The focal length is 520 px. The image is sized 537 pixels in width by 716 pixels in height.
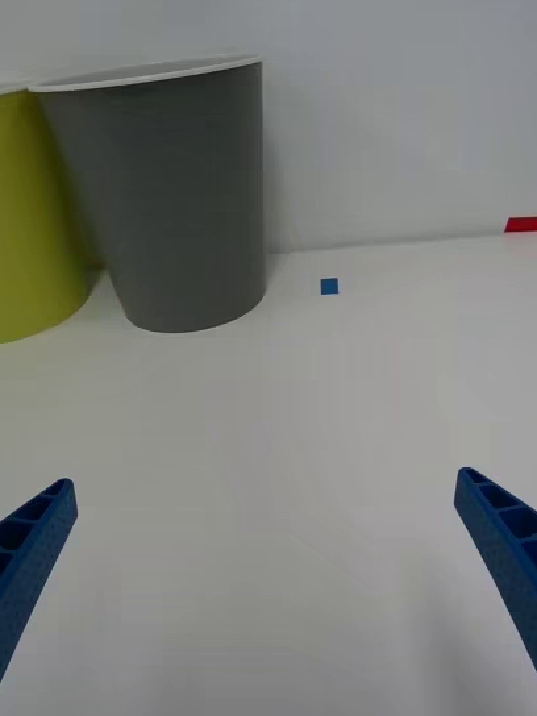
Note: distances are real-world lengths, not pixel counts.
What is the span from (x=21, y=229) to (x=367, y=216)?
0.391m

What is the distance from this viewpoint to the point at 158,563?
1.009 feet

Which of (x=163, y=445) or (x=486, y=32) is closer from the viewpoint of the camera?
(x=163, y=445)

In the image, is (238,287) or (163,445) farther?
(238,287)

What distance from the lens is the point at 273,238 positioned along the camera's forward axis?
0.658 meters

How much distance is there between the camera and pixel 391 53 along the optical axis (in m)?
0.519

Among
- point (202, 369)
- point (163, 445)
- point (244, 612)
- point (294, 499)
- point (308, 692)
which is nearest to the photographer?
point (308, 692)

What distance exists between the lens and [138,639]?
0.895ft

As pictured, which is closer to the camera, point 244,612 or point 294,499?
point 244,612

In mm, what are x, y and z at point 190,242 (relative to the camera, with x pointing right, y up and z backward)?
(-72, 106, -471)

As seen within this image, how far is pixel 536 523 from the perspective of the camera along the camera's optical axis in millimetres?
130

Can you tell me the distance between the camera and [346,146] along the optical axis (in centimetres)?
58.2

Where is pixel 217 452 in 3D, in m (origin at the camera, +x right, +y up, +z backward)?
(-0.037, -0.068, -0.377)

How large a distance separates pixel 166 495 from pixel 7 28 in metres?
0.542

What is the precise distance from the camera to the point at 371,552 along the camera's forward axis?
0.288m

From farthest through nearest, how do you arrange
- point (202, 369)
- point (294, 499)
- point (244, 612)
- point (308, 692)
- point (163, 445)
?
1. point (202, 369)
2. point (163, 445)
3. point (294, 499)
4. point (244, 612)
5. point (308, 692)

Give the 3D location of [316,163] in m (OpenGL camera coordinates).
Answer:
(0.056, 0.227, -0.597)

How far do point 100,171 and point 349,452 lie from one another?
12.36 inches

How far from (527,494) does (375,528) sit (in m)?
0.091

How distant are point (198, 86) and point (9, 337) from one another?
345 millimetres

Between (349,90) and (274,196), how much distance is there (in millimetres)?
146

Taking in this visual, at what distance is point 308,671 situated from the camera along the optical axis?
245mm

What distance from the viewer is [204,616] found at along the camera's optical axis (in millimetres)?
276
